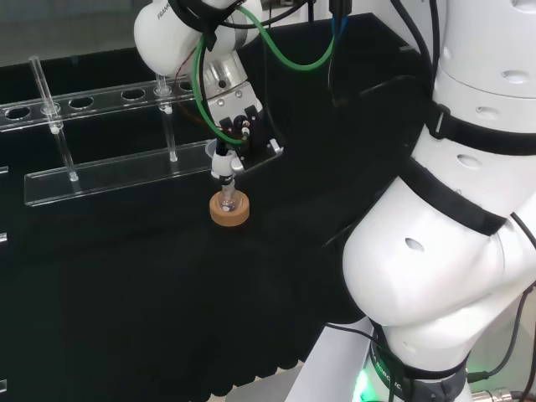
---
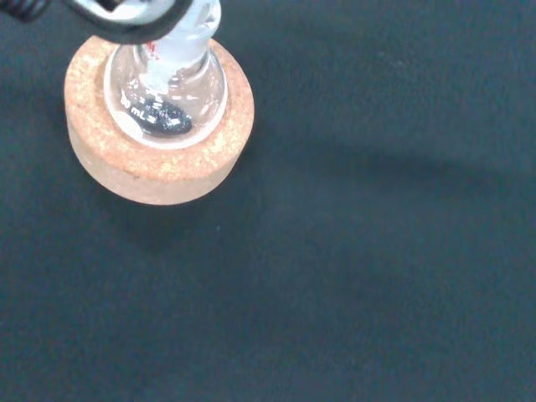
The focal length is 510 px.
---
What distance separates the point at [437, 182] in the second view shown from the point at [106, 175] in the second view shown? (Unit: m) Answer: 0.174 m.
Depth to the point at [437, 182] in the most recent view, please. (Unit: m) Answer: 0.282 m.
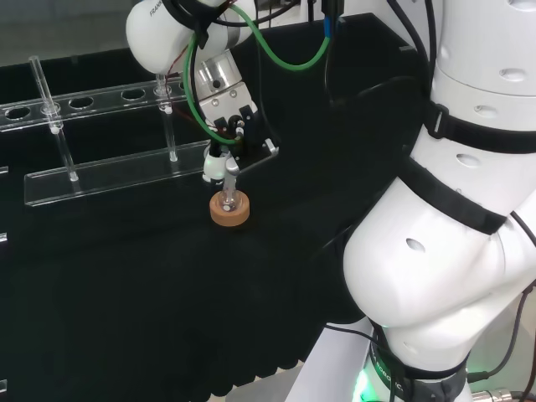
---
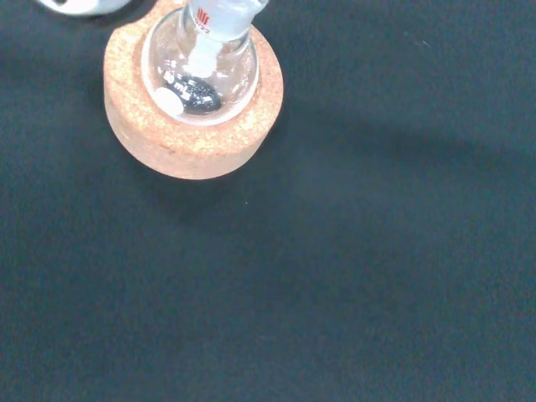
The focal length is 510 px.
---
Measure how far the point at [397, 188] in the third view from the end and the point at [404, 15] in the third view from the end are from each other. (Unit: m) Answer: 0.120 m.
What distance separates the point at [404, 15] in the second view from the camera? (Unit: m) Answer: 0.320 m.
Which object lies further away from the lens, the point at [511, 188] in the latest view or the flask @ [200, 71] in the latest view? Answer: The point at [511, 188] in the latest view.
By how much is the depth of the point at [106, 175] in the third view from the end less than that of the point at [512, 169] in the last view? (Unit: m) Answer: 0.084 m.
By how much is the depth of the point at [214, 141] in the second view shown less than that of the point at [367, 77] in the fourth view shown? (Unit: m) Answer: 0.072 m.
